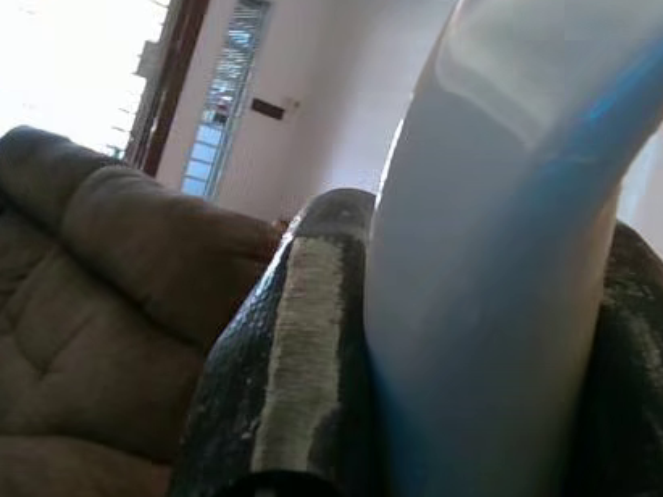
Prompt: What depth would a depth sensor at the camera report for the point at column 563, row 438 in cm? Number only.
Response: 6.1

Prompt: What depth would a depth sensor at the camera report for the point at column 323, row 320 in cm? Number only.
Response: 6.1

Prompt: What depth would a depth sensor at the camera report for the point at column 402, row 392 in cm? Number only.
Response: 5.9

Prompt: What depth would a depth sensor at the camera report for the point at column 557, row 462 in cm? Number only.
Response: 6.2

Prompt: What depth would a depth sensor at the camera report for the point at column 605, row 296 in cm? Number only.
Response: 6.1

